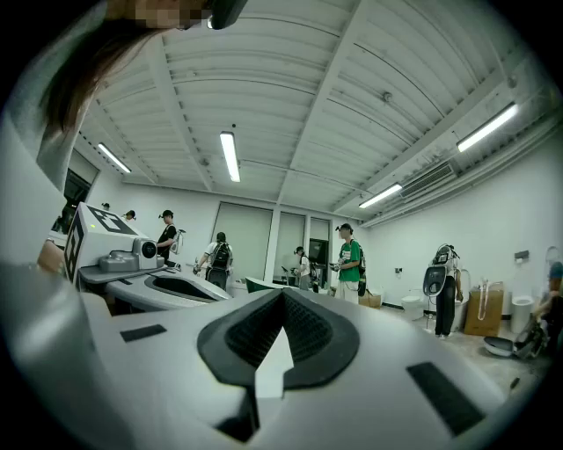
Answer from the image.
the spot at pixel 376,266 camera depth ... 12 feet
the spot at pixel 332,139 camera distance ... 6 feet
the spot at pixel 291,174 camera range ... 9 feet
